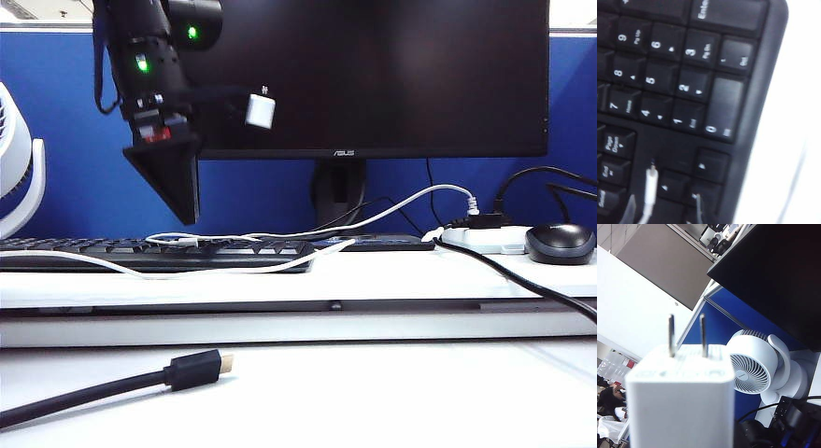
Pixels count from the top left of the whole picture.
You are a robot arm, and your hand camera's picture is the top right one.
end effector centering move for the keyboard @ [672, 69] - Right 0.1 inches; up 1.8 inches.
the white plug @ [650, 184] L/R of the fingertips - Left.
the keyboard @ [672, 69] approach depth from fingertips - 1.7 inches.
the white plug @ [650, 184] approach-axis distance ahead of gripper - 0.8 inches.
